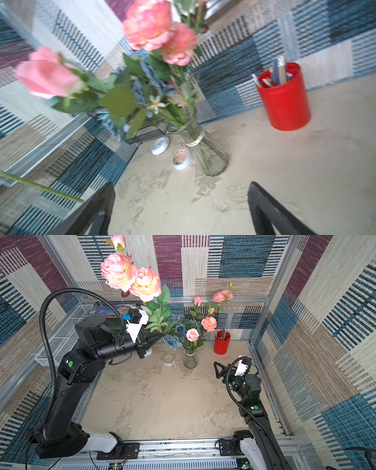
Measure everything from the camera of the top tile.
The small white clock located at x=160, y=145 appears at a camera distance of 0.72 m.
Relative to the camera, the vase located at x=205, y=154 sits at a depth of 0.39 m.
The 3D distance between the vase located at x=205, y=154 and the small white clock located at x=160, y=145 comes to 0.39 m.
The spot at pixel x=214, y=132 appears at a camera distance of 0.59 m.
